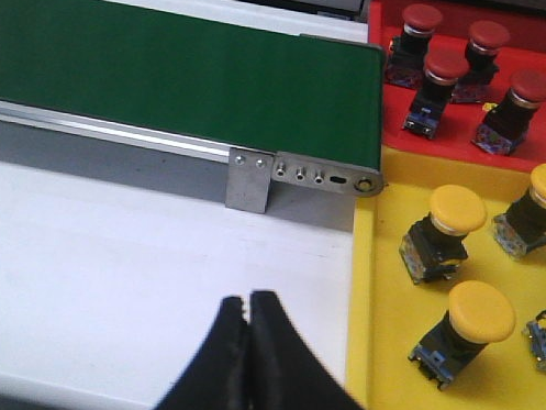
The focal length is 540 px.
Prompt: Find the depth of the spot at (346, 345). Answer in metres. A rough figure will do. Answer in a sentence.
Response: Seen from the camera, the spot at (346, 345) lies at a depth of 0.38 m.

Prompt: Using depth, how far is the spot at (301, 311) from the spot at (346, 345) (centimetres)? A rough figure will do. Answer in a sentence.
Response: As the crow flies, the spot at (301, 311) to the spot at (346, 345) is 4 cm.

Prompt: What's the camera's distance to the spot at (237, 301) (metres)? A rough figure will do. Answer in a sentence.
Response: The camera sees the spot at (237, 301) at a depth of 0.11 m.

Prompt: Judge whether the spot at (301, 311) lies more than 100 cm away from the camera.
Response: no

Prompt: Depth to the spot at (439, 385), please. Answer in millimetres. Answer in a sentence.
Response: From where the picture was taken, the spot at (439, 385) is about 361 mm away.

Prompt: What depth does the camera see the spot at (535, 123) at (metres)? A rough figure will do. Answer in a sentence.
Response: The spot at (535, 123) is at a depth of 0.55 m.

